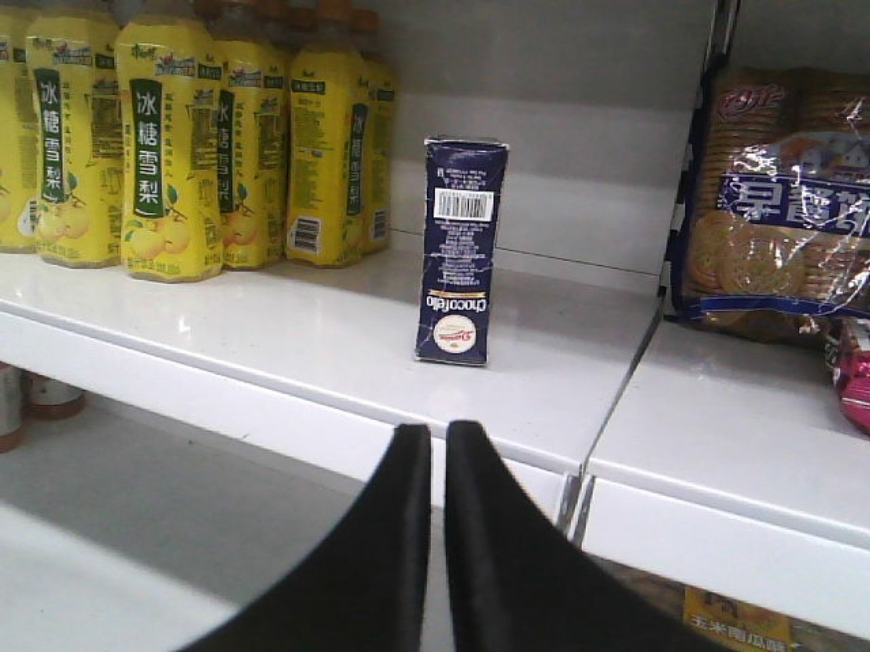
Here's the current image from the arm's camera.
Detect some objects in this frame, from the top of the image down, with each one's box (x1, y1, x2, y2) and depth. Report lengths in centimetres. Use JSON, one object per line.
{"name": "yellow drink bottle", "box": [116, 0, 223, 283], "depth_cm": 43.8}
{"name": "yellow drink bottle", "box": [26, 0, 122, 268], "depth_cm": 45.6}
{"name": "yellow drink bottle", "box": [285, 0, 370, 266], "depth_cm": 52.6}
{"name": "yellow drink bottle", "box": [212, 0, 287, 269], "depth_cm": 50.9}
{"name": "yellow drink bottle", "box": [0, 3, 38, 253], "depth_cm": 49.6}
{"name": "yellow drink bottle", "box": [352, 10, 397, 254], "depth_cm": 61.0}
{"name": "yellow and black package", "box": [674, 69, 870, 345], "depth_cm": 44.7}
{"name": "dark blue box", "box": [416, 136, 508, 365], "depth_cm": 34.2}
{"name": "brown jar", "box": [26, 372, 84, 420], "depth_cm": 82.5}

